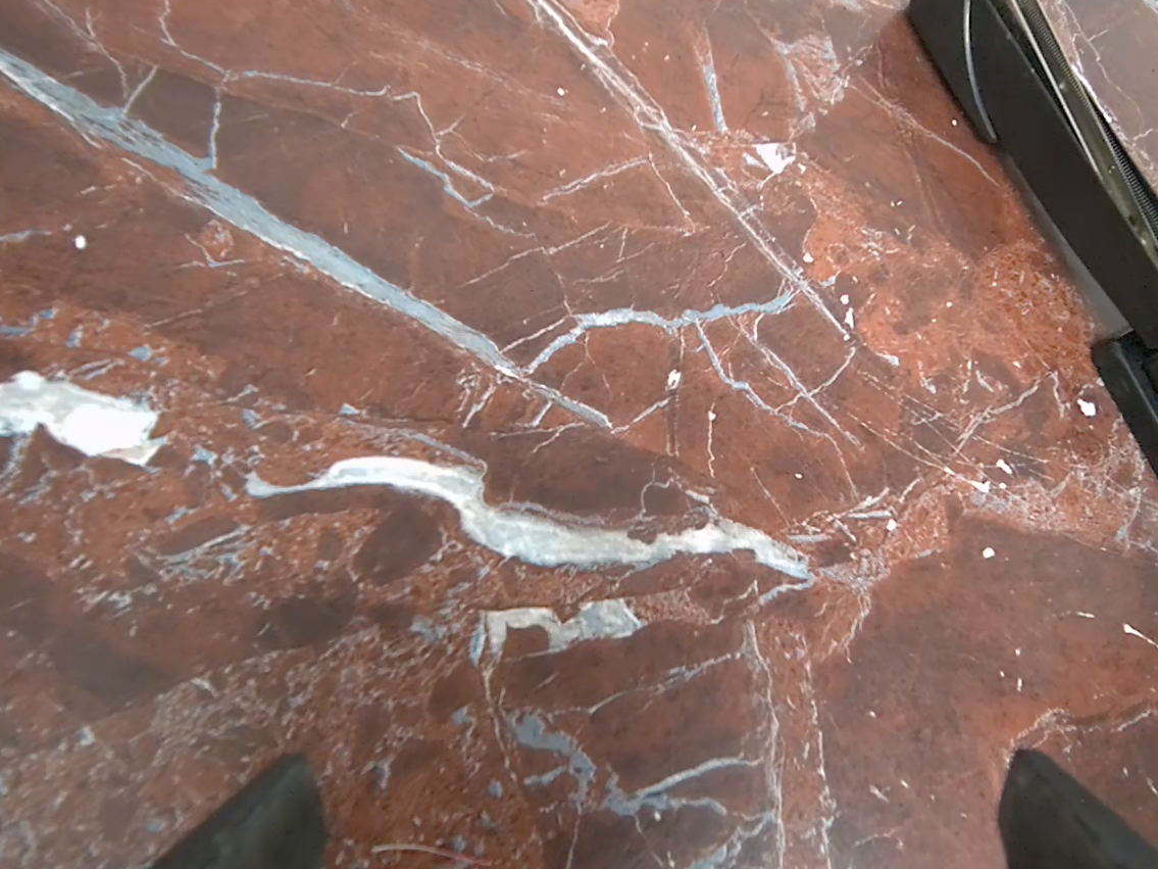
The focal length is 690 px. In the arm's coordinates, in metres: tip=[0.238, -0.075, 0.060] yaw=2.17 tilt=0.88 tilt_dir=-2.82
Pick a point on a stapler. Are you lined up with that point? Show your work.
Stapler: pixel (1026, 98)
Where the gripper would land, going straight down: (569, 761)
Gap right in the image ~ 0.138 m
Gap up in the image ~ 0.178 m
Image right, in the arm's axes = (cos(yaw), sin(yaw)) = (cos(2.17), sin(2.17)) = (-0.564, 0.826)
Image up, in the arm's axes = (-sin(yaw), cos(yaw)) = (-0.826, -0.564)
Move = gap right * image right + gap up * image up = 0.138 * (-0.564, 0.826) + 0.178 * (-0.826, -0.564) = (-0.225, 0.014) m
Target = tip + move = (0.238, -0.075) + (-0.225, 0.014) = (0.013, -0.061) m
Length of the move = sqrt((-0.225)**2 + 0.014**2) = 0.225 m
Lined up (within 0.02 m)? 0.225 >= 0.02, so no
